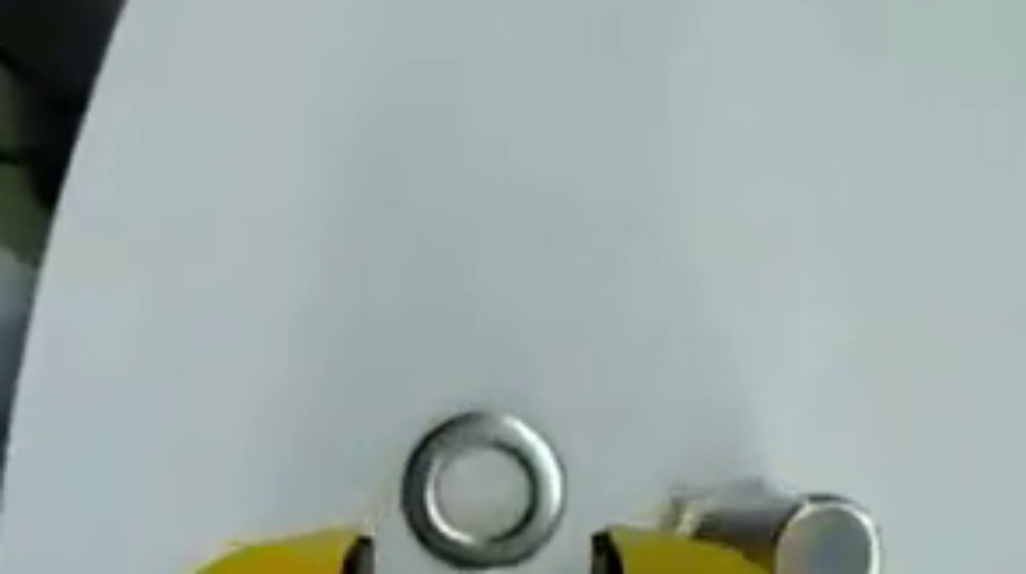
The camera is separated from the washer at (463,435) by 16.5 cm.
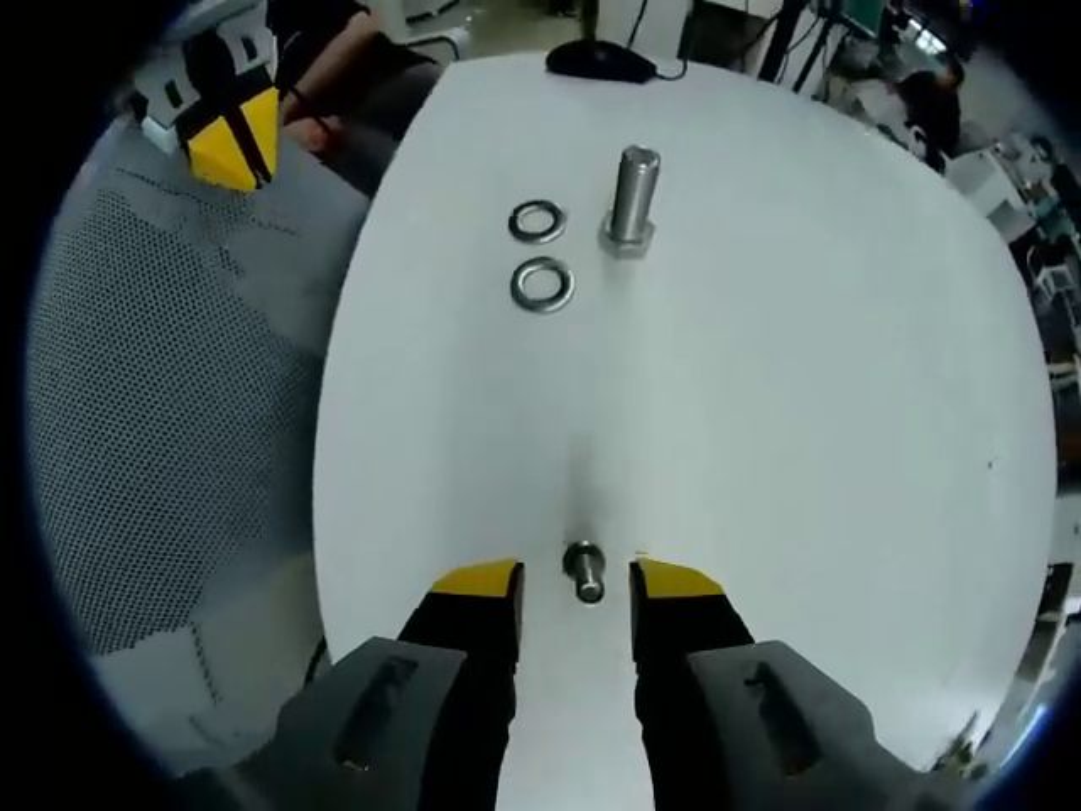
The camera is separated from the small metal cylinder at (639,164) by 13.5 cm.
